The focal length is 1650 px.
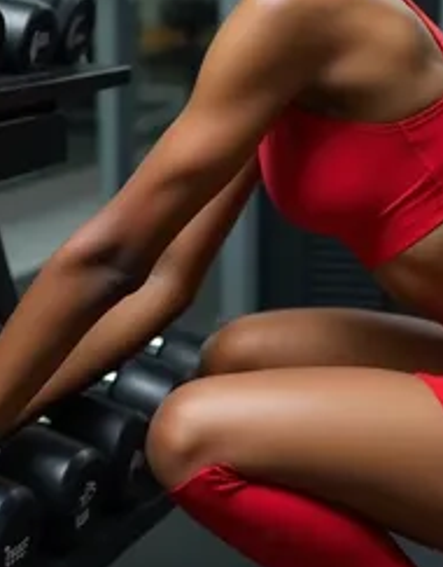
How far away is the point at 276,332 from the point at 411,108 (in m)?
0.41

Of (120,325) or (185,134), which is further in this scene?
(120,325)

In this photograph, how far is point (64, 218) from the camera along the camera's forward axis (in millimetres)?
4865

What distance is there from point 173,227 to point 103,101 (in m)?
2.12

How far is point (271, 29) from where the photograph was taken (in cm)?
159

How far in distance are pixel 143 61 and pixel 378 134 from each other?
4909 mm

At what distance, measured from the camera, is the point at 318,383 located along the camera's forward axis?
170cm

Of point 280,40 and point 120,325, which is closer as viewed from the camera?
point 280,40

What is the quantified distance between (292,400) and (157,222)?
0.23m

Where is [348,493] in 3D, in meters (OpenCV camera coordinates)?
(0.13, 0.21, 1.69)

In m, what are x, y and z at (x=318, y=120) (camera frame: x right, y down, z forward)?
(0.10, -0.17, 1.68)

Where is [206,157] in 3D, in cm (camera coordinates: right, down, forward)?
(-1, -12, 160)

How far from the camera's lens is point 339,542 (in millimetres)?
1715

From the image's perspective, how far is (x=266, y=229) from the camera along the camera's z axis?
10.9ft

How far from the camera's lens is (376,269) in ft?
5.74

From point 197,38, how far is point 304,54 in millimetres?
5430

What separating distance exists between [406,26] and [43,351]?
18.9 inches

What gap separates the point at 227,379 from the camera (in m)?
1.74

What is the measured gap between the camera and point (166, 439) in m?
1.72

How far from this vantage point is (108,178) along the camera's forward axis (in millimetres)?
3795
